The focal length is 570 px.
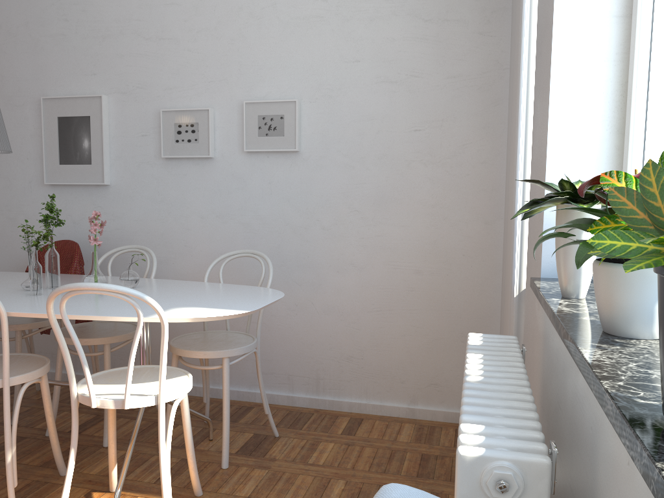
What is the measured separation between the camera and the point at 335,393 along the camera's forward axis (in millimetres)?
3241

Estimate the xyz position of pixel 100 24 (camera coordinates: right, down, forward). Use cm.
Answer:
(-136, -138, 338)

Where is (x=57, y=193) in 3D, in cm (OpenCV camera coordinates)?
(-171, -41, 357)

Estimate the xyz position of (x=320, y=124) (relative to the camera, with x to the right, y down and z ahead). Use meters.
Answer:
(-0.06, -0.73, 3.11)

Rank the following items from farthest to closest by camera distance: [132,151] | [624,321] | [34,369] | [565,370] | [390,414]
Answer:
1. [132,151]
2. [390,414]
3. [34,369]
4. [565,370]
5. [624,321]

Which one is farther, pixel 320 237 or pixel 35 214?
pixel 35 214

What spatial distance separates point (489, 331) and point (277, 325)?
1170 millimetres

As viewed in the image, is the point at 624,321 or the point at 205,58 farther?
the point at 205,58

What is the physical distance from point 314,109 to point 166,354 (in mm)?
1720

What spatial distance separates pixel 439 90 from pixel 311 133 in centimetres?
71

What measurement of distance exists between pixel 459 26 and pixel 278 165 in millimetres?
1182

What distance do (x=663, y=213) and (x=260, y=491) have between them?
2.12 metres

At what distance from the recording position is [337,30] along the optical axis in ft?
9.98

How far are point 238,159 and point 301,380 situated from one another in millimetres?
1308

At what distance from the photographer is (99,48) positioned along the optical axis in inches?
134

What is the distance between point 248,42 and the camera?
3170 millimetres

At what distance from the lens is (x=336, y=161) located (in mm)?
3111

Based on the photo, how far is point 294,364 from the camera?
3287mm

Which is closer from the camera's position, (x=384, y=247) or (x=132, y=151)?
(x=384, y=247)

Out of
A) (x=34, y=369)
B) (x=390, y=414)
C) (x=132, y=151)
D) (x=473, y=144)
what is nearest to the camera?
(x=34, y=369)

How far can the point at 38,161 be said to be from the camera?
141 inches

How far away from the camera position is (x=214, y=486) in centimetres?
236

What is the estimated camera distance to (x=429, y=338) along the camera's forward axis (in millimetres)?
3077
